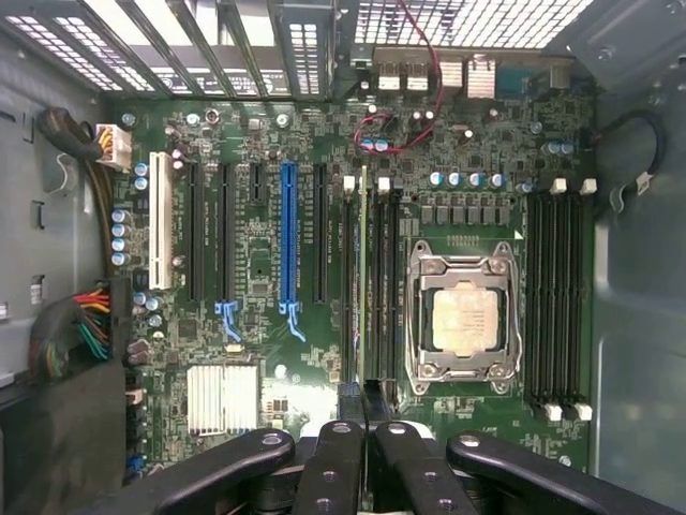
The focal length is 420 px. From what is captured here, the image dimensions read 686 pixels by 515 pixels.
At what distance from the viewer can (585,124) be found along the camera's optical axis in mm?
286

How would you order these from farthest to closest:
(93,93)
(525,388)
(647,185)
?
(525,388)
(93,93)
(647,185)

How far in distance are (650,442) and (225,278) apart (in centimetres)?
27.1

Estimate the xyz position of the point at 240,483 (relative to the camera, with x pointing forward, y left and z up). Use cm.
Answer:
(9.0, 2.2, -4.7)

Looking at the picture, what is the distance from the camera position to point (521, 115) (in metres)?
0.284

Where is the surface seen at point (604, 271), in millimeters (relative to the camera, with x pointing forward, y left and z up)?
(282, -176, -6)

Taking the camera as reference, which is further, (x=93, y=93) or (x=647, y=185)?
(x=93, y=93)

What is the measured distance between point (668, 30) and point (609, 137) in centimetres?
9.3

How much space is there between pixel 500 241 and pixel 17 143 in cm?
27.9

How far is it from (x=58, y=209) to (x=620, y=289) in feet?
1.114

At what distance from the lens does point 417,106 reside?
0.916ft

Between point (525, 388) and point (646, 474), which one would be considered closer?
point (646, 474)

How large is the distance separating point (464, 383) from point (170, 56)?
10.40 inches

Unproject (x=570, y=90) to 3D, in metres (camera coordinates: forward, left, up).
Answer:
(0.285, -0.156, 0.117)

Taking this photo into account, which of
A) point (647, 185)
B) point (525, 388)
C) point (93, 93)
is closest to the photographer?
point (647, 185)

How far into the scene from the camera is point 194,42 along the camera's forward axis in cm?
20.3

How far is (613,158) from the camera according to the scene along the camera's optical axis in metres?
0.268

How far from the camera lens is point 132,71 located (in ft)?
0.769

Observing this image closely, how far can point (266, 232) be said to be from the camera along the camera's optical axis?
10.97 inches

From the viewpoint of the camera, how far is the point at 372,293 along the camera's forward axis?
28.0 cm

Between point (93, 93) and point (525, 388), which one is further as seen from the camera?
point (525, 388)

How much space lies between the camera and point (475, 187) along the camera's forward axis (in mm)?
281
